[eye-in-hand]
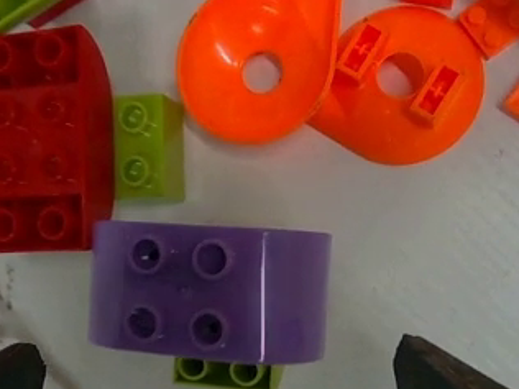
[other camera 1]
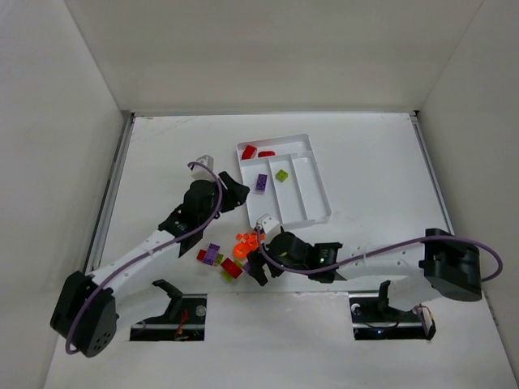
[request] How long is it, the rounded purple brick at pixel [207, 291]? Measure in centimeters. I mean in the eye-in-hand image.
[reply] 6.0cm
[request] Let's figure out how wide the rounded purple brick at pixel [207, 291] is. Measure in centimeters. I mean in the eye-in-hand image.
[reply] 3.1cm
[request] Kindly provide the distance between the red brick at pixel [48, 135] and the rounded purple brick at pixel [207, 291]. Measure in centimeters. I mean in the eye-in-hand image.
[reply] 7.1cm
